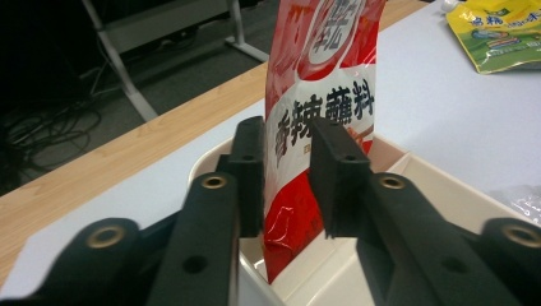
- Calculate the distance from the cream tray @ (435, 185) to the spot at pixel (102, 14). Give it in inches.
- 69.6 in
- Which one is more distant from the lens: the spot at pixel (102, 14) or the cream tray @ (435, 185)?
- the spot at pixel (102, 14)
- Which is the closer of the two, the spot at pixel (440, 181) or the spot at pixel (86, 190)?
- the spot at pixel (440, 181)
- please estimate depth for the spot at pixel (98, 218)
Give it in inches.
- 9.5 in
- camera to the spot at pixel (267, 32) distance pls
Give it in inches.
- 77.3 in
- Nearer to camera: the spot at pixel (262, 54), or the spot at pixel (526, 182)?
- the spot at pixel (526, 182)
